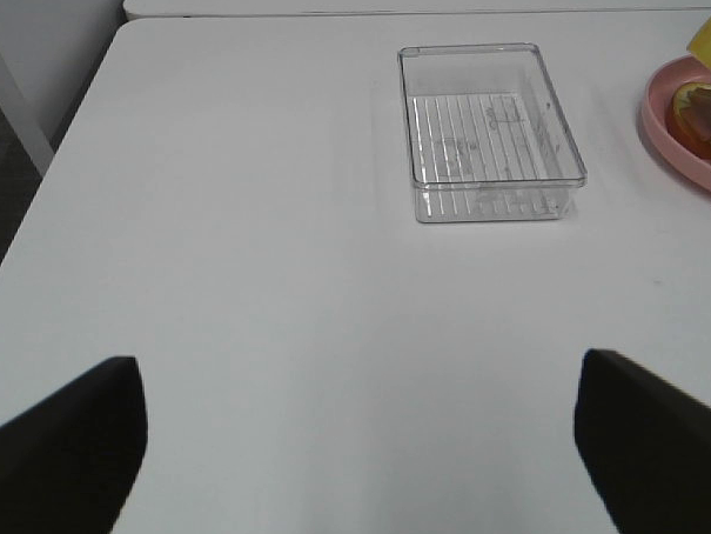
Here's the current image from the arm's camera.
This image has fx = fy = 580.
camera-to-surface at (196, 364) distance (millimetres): 398
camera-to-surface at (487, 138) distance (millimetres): 539
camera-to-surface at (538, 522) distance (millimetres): 333
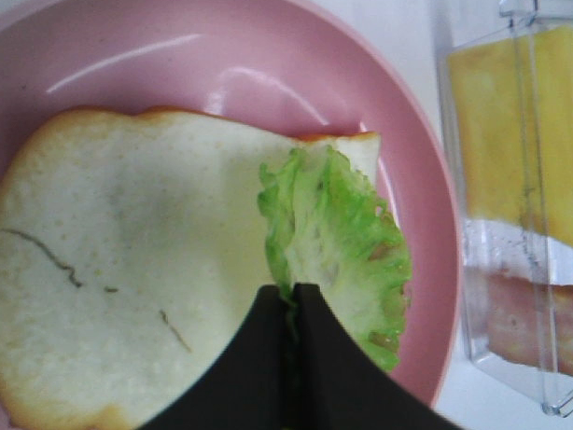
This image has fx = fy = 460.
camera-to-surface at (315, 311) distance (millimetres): 101
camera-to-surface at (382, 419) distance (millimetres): 65
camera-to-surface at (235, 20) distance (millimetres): 154
